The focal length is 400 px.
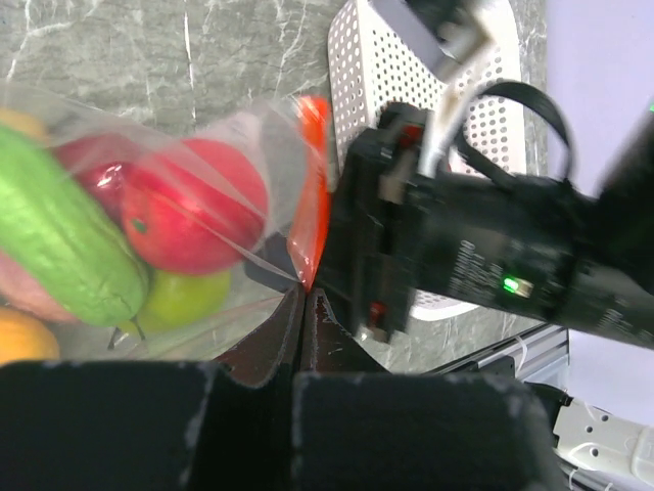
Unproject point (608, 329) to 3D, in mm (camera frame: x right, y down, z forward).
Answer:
(110, 32, 154)

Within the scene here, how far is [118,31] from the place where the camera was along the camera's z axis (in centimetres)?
30.4

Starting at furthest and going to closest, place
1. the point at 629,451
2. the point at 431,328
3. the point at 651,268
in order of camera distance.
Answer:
the point at 431,328, the point at 629,451, the point at 651,268

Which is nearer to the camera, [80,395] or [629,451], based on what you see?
[80,395]

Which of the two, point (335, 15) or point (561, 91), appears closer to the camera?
point (335, 15)

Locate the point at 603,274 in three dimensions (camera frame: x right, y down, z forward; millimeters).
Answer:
(102, 10, 145)

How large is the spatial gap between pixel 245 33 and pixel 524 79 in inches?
18.69

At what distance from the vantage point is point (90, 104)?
29.7cm

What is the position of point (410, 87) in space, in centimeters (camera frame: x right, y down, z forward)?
(10.1, -19.2, 47.6)

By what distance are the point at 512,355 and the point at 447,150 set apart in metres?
0.586

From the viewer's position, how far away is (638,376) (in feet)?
2.163

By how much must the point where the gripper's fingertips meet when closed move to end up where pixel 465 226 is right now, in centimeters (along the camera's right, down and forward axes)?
(6.1, -2.6, 0.9)

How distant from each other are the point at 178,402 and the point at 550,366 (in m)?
0.824

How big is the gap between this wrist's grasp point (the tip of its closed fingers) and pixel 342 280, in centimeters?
4.5

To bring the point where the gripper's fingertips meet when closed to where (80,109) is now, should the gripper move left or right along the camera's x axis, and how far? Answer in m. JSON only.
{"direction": "left", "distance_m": 0.176}

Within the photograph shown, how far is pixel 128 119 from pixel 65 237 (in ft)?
0.446

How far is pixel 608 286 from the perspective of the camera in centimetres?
14.5

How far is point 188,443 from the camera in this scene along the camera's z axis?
0.032 m

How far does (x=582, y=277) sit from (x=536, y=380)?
2.123 feet

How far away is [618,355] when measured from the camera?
678 millimetres

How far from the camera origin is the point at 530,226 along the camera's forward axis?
6.06 inches

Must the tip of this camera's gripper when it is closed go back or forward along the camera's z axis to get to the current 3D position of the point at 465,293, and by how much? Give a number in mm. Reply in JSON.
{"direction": "forward", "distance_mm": 20}

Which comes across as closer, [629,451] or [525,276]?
[525,276]

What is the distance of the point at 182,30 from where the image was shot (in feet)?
1.087

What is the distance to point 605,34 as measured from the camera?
0.626 meters

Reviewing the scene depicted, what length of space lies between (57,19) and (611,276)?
1.212 ft

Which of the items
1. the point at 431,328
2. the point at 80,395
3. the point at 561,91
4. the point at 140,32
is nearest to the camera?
the point at 80,395
